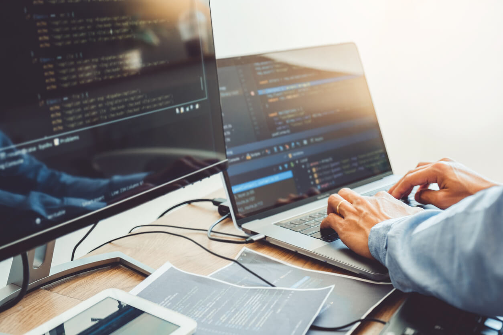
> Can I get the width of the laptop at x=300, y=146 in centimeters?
34.4
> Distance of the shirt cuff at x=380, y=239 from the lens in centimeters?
62.6
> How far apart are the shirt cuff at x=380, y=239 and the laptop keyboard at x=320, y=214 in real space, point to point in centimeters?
17.6
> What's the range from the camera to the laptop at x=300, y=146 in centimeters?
85.5
